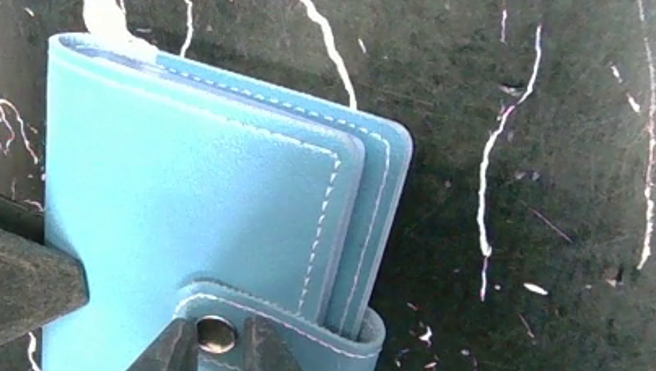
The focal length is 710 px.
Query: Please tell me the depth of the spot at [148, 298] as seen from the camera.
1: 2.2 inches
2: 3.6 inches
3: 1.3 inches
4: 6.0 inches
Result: 4
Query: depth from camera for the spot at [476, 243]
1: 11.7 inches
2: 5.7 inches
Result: 2
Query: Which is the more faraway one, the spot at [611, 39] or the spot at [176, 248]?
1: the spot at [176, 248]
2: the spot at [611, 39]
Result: 1
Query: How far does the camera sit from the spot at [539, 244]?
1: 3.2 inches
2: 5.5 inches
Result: 2
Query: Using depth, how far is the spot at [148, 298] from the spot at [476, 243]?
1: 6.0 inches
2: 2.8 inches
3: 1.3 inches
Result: 2
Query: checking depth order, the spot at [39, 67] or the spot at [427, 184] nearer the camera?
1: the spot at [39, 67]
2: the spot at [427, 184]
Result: 2
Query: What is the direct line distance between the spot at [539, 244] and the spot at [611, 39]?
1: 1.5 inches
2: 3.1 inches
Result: 1
